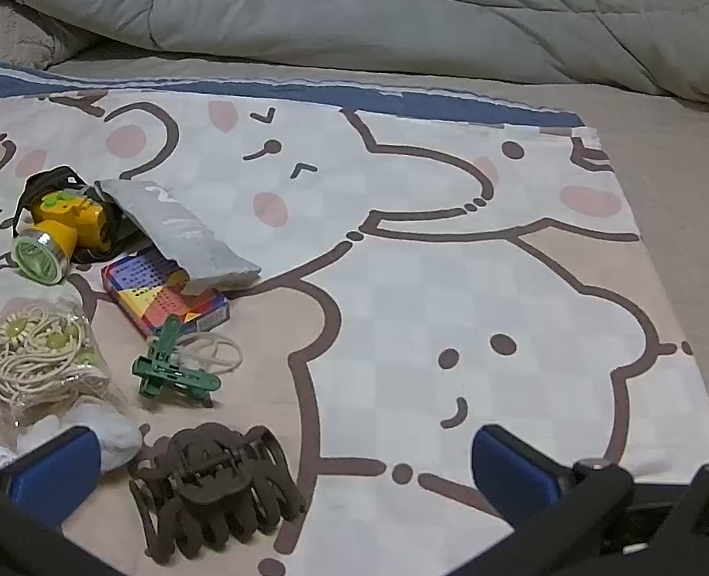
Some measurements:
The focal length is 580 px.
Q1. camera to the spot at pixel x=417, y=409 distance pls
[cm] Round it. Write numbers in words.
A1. thirty-six centimetres

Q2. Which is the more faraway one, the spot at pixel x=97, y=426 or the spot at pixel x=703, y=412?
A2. the spot at pixel x=703, y=412

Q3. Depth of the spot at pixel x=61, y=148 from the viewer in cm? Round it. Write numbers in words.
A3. fifty-three centimetres

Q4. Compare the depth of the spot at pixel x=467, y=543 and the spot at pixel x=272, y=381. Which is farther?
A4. the spot at pixel x=272, y=381

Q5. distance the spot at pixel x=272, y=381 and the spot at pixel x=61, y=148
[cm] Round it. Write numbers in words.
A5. thirty-six centimetres

